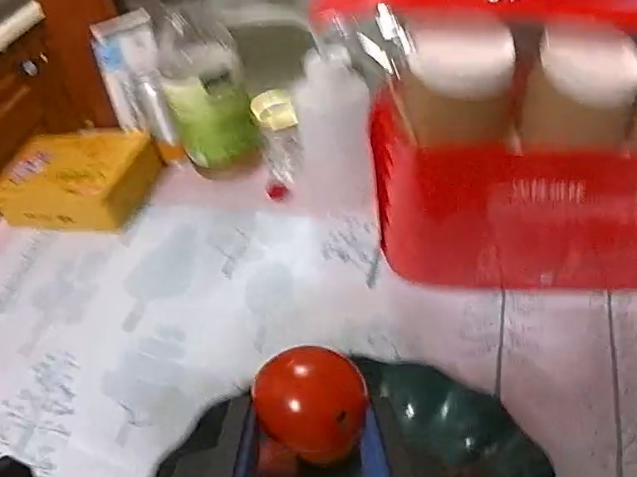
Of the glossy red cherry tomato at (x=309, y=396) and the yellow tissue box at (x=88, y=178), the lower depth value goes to the glossy red cherry tomato.
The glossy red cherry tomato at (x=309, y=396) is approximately 2.8 centimetres in width.
